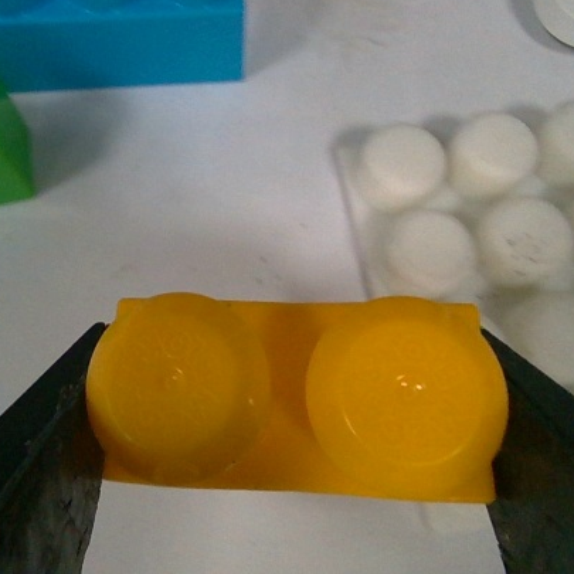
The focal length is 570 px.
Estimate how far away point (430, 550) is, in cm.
16.1
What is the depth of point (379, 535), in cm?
16.3
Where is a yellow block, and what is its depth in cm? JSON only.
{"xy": [377, 397], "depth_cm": 7.3}
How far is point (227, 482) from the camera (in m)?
0.087
